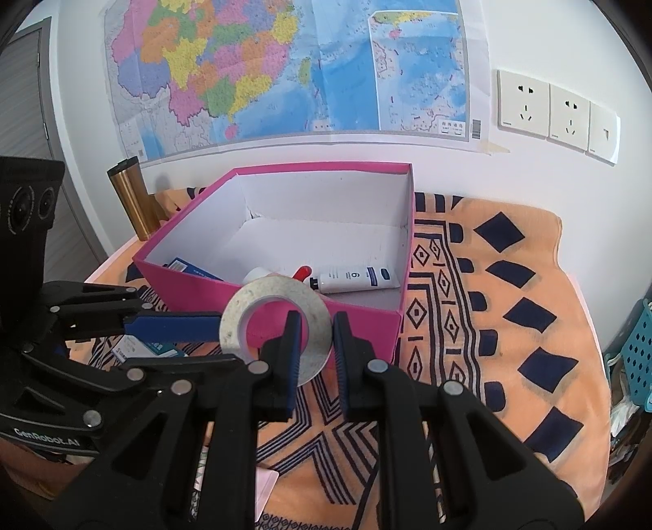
1. Please compare pixel (516,261) and pixel (201,290) and say which is nearer to the camera.
[A] pixel (516,261)
[B] pixel (201,290)
B
2. I want to know how far pixel (289,96) is from pixel (373,184).
[A] 19.6 cm
[B] 11.8 cm
[C] 32.7 cm
[D] 54.4 cm
A
3. closest to cam between pixel (515,345) and pixel (445,235)?
[A] pixel (515,345)
[B] pixel (445,235)
A
4. How far apart, point to point, are pixel (515,345) and pixel (201,290)?
[A] 31.5 cm
[B] 18.0 cm
[C] 55.2 cm
[D] 96.6 cm
A
5. Estimate the distance that separates pixel (505,199) and pixel (516,261).
[A] 35.1 cm
[B] 18.2 cm
[C] 9.4 cm
C
6. In this image, is pixel (505,199) over 70 cm away from the camera?
[A] Yes
[B] No
B
